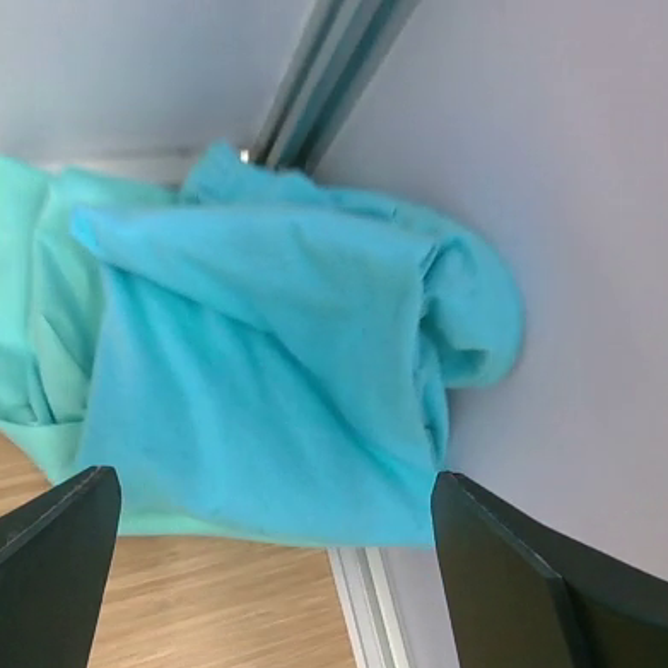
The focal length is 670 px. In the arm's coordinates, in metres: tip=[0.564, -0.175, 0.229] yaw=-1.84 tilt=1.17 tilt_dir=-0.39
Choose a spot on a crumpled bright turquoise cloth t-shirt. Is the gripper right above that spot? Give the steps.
Crumpled bright turquoise cloth t-shirt: pixel (263, 368)
Going straight down, the gripper lands at: (162, 551)
Error right in the image ≈ 0.035 m
Error up in the image ≈ 0.082 m
Image right, in the arm's axes = (cos(yaw), sin(yaw)) = (cos(-1.84), sin(-1.84)) = (-0.266, -0.964)
Image up, in the arm's axes = (-sin(yaw), cos(yaw)) = (0.964, -0.266)
Move = error right · image right + error up · image up = 0.035 · (-0.266, -0.964) + 0.082 · (0.964, -0.266) = (0.070, -0.056) m
Goal = tip + move = (0.564, -0.175) + (0.070, -0.056) = (0.634, -0.231) m
Distance to move = √(0.070² + (-0.056)²) = 0.090 m
Lined up (within 0.02 m)? 0.090 ≥ 0.02, so no
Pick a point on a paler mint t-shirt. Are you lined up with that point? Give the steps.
Paler mint t-shirt: pixel (21, 385)
Going straight down, the gripper lands at: (162, 551)
Error right in the image ≈ -0.075 m
Error up in the image ≈ 0.076 m
Image right, in the arm's axes = (cos(yaw), sin(yaw)) = (cos(-1.84), sin(-1.84)) = (-0.266, -0.964)
Image up, in the arm's axes = (-sin(yaw), cos(yaw)) = (0.964, -0.266)
Move = error right · image right + error up · image up = -0.075 · (-0.266, -0.964) + 0.076 · (0.964, -0.266) = (0.093, 0.052) m
Goal = tip + move = (0.564, -0.175) + (0.093, 0.052) = (0.657, -0.123) m
Distance to move = √(0.093² + 0.052²) = 0.107 m
Lined up (within 0.02 m)? 0.107 ≥ 0.02, so no
